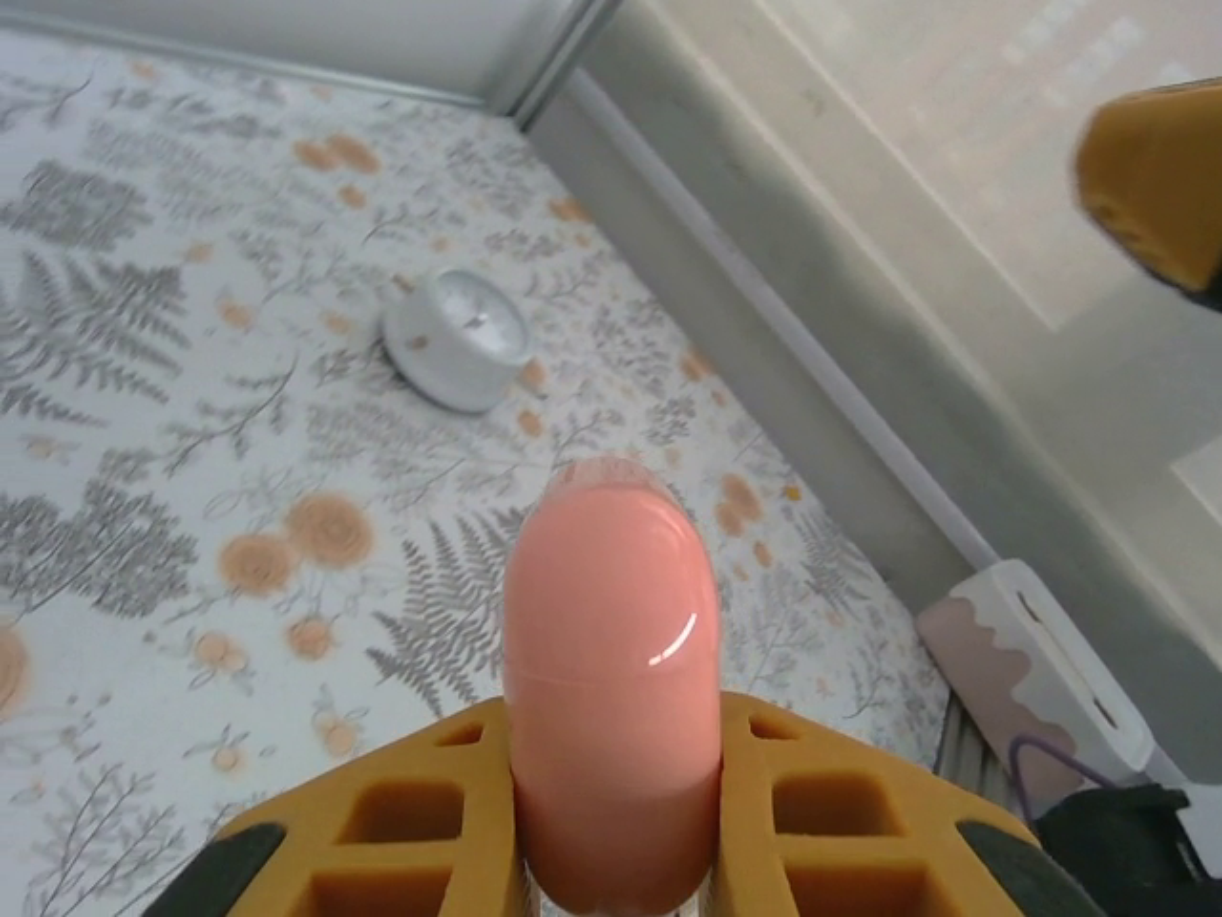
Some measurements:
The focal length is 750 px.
required jaw opening for the small white round clock at <455, 335> (centimetres): 8.5
